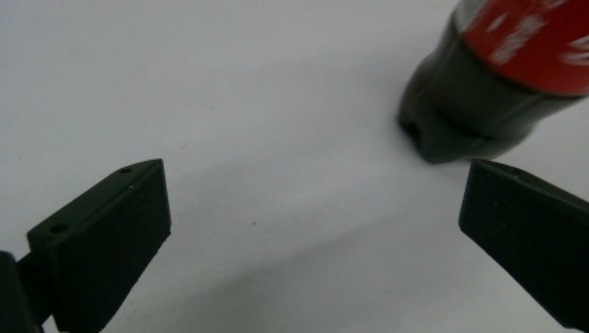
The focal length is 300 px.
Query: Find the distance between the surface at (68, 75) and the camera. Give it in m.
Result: It's about 0.167 metres away.
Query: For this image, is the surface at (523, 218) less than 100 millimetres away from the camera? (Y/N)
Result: Y
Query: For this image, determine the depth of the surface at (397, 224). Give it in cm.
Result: 15.4 centimetres.
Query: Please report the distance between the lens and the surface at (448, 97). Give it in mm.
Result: I'd say 138 millimetres.
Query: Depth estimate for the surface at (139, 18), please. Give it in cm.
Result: That's 19.7 centimetres.
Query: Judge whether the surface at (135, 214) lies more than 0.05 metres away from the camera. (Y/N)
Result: Y
